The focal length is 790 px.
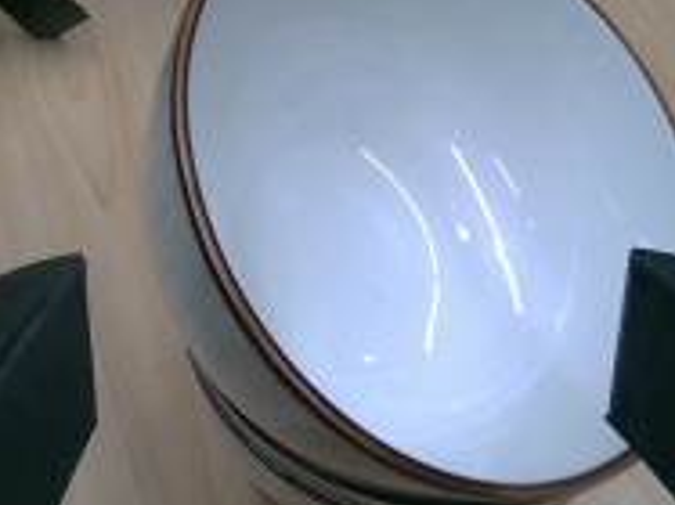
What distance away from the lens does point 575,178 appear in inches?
7.20

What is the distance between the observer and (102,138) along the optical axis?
10.85 inches

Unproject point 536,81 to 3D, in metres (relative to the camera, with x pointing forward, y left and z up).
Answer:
(0.187, -0.046, 0.040)

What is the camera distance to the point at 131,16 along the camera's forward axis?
1.011ft

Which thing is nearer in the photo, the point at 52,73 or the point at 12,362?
the point at 12,362

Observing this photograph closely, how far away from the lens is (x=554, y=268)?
0.18 meters

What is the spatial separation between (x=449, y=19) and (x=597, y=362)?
84mm

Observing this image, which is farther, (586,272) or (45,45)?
(45,45)

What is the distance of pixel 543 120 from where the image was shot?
186 mm

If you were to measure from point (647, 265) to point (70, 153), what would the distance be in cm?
22.1

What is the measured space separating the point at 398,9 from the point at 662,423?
119mm

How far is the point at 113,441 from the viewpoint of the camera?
222 millimetres

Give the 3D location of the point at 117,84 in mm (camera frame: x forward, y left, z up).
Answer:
(289, 83, 63)

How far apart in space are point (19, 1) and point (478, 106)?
0.581 ft

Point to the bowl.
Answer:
[431, 192]

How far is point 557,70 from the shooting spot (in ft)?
0.61

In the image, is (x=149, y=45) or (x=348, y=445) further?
(x=149, y=45)

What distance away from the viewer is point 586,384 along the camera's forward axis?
0.16 meters
